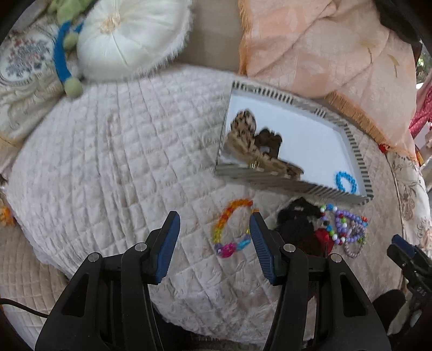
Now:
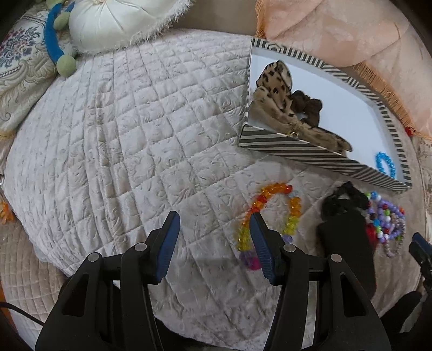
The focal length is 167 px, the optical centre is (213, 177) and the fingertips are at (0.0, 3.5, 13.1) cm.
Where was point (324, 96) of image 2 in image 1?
[289, 129]
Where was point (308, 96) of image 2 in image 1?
[272, 133]
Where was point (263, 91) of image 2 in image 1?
[233, 134]
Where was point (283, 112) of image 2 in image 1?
[248, 148]
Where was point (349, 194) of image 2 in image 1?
[302, 207]
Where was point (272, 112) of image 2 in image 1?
[240, 149]
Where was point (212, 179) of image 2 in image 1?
[196, 196]
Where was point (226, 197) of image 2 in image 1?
[205, 208]
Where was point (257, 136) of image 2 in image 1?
[227, 167]
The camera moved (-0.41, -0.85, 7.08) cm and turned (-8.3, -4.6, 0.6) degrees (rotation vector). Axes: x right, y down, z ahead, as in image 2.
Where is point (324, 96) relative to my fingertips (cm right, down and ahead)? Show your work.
In image 1: (289, 129)
Lens distortion: too large to triangulate
Depth ≈ 21.2 cm
Right of the camera ≈ 18.7 cm
Down from the camera ≈ -13.6 cm
From the fingertips = (right, down, depth) - fingertips = (18.7, -13.6, 21.2) - (0.0, 3.5, 13.1) = (18.7, -17.1, 8.1) cm
Between the fingers? no
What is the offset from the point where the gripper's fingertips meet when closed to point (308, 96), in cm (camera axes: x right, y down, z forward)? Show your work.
In image 1: (272, 133)
Lens distortion: too large to triangulate
Depth ≈ 18.1 cm
Right of the camera ≈ 12.9 cm
Down from the camera ≈ -10.9 cm
From the fingertips = (right, down, depth) - fingertips = (12.9, -10.9, 18.1) - (0.0, 3.5, 13.1) = (12.9, -14.4, 5.0) cm
Between the fingers? no
